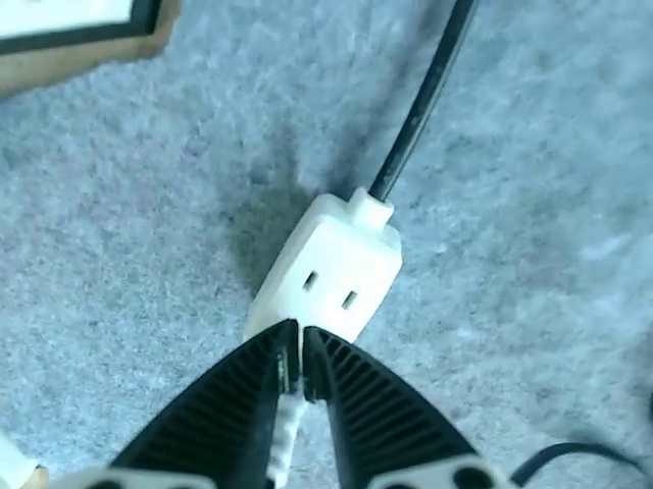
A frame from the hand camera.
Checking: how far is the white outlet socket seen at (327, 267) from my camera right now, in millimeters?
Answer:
125
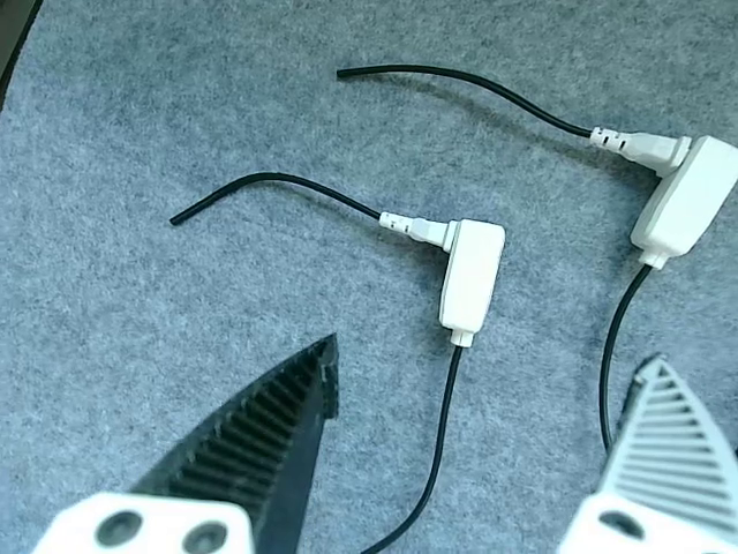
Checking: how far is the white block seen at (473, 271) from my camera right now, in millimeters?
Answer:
226
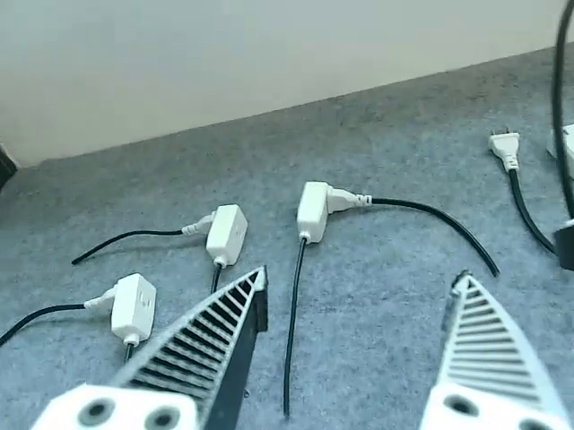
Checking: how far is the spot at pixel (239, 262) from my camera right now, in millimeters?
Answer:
350
